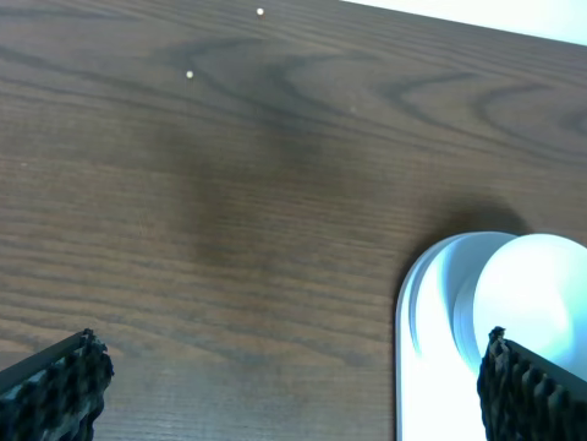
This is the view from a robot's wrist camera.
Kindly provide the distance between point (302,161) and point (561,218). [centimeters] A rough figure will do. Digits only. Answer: 25
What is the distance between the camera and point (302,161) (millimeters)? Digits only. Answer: 343
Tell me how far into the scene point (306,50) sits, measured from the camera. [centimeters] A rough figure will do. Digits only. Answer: 38
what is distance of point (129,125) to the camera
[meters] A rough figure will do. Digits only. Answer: 0.33
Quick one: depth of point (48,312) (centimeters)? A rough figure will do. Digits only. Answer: 28
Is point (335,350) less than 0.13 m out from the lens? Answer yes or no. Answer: no
